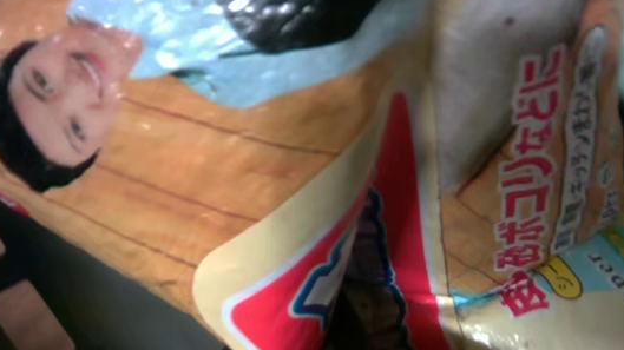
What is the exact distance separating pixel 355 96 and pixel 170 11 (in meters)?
0.025

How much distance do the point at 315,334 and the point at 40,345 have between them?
92mm

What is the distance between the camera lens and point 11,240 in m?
0.111

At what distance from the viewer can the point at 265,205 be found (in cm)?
5.0

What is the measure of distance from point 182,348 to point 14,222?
67mm

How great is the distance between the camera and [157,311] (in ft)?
0.415

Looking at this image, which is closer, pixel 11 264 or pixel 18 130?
pixel 18 130

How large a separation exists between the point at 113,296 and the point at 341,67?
117mm

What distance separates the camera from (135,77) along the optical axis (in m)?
0.048

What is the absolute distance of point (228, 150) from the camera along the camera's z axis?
0.048m

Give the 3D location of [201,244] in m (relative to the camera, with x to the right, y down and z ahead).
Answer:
(-0.015, 0.009, 0.052)

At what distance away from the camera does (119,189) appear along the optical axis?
0.052 m

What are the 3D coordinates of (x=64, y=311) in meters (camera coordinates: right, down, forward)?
(-0.077, 0.042, 0.115)

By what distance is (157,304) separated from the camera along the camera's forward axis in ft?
0.414

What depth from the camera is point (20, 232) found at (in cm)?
11.4

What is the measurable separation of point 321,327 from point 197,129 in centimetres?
3.9

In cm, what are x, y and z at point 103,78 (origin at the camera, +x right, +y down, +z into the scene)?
(-2.8, -1.3, 4.9)

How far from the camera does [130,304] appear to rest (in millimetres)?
126

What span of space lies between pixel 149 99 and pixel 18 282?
9.8 centimetres

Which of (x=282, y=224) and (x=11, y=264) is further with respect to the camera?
(x=11, y=264)
